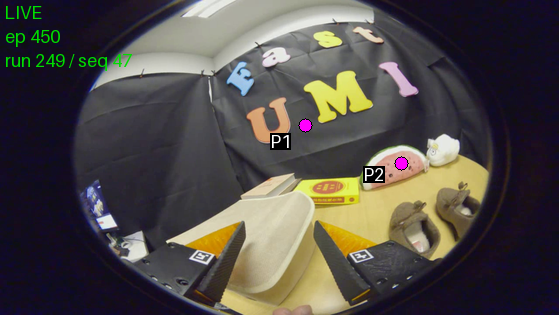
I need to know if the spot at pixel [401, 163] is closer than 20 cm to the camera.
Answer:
no
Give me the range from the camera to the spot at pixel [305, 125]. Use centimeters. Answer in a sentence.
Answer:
The spot at pixel [305, 125] sits about 84.5 cm away.
